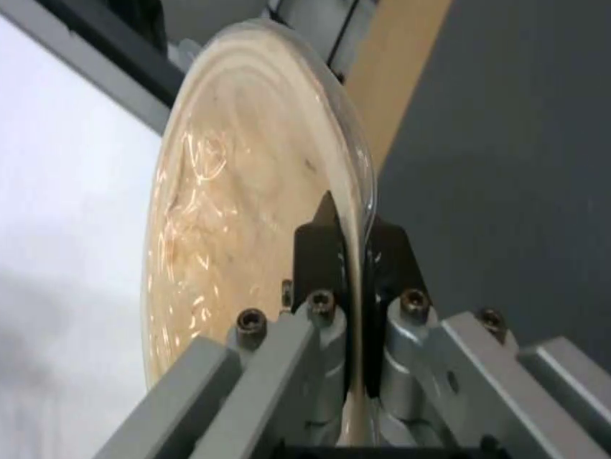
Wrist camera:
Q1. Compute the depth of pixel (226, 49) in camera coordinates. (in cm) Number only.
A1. 17.4

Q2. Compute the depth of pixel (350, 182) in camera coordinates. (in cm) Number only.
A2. 12.8

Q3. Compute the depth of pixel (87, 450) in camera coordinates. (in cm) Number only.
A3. 62.4

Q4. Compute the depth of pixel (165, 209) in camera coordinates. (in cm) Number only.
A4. 22.2

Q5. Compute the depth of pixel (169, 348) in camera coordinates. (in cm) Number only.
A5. 21.3

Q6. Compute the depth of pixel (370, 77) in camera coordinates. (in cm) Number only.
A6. 56.6

